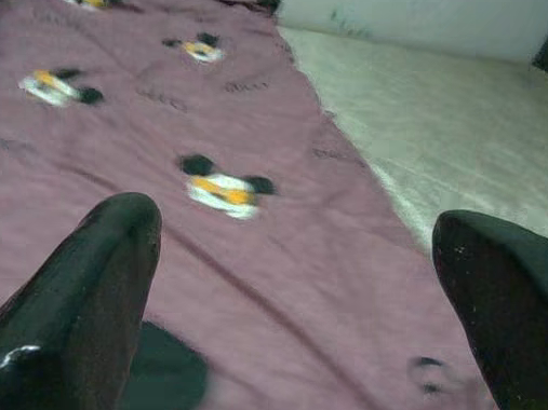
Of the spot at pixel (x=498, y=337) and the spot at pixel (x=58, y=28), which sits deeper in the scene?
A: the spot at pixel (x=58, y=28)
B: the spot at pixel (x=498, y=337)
A: the spot at pixel (x=58, y=28)
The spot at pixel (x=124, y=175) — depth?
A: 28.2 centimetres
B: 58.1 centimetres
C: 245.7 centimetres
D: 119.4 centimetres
B: 58.1 centimetres
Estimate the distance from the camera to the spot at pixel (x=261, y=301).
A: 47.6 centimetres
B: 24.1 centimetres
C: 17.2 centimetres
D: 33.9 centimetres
A: 47.6 centimetres
